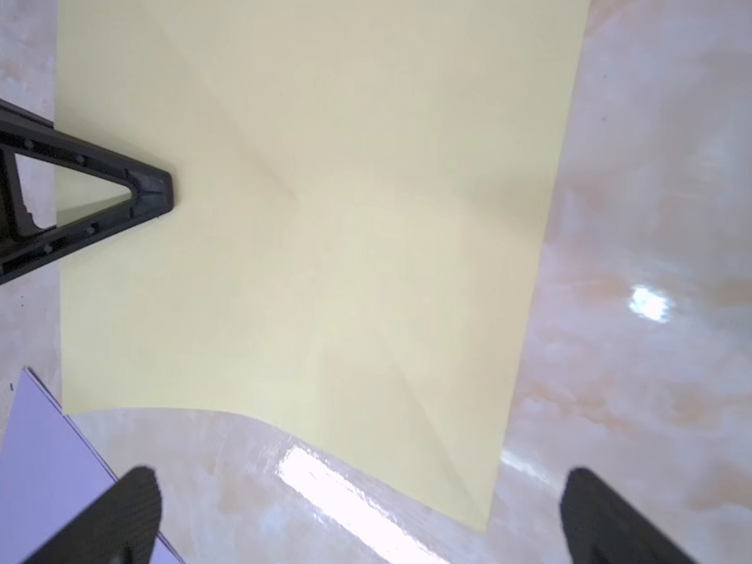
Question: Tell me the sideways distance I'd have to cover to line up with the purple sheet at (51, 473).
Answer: Close to 0.212 m to the left.

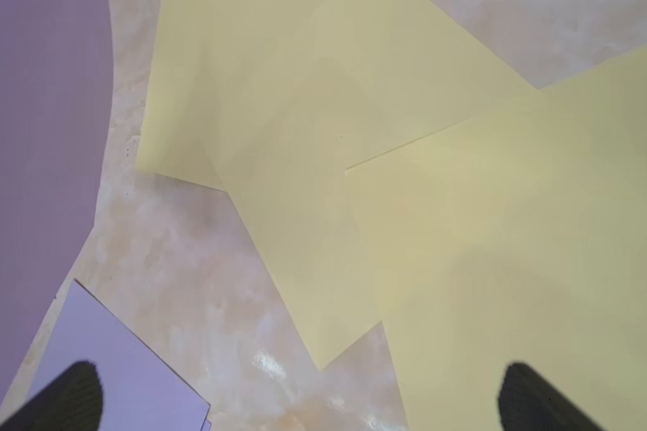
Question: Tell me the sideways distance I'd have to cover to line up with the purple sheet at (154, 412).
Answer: Close to 0.111 m to the left.

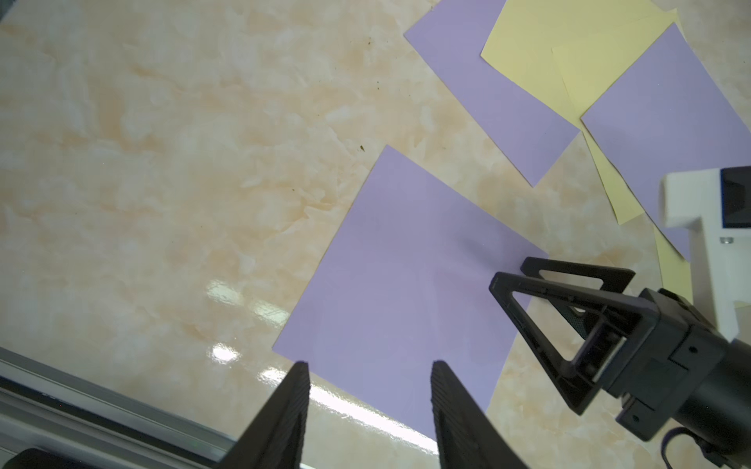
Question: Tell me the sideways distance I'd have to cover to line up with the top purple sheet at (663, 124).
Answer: Close to 0.344 m to the right.

